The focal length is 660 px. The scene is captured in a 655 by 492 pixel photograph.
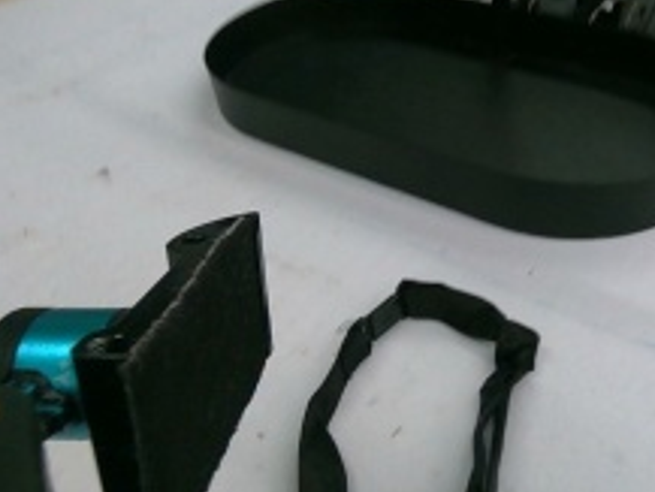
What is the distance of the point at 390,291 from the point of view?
263 mm

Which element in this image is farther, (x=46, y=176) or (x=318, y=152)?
(x=46, y=176)

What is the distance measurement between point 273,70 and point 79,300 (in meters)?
0.202

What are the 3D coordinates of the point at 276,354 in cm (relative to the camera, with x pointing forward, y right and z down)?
(24.8, -1.7, 4.0)

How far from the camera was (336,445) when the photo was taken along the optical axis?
0.708ft

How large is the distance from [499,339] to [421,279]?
5.1cm

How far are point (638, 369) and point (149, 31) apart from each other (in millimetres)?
421

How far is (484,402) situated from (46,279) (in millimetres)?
195

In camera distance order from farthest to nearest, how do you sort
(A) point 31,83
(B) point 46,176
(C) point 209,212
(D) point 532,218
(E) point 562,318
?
(A) point 31,83
(B) point 46,176
(C) point 209,212
(D) point 532,218
(E) point 562,318

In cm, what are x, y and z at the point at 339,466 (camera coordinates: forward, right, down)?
(20.5, 0.5, 6.7)

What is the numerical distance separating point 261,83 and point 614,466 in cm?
30.9

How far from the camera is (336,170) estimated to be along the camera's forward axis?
1.086 feet

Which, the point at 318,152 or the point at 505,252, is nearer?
the point at 505,252

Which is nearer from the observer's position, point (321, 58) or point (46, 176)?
point (46, 176)

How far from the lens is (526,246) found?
0.270m

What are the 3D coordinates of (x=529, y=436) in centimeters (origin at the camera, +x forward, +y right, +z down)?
(20.5, 6.5, 6.1)

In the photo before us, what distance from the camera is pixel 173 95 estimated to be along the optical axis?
16.43 inches

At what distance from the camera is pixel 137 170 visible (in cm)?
35.7

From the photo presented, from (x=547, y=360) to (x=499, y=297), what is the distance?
35mm

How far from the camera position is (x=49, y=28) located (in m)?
0.531

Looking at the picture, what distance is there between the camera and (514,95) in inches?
14.22

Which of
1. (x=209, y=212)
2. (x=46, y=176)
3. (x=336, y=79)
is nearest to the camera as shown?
(x=209, y=212)

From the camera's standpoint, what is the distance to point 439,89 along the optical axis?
1.245ft
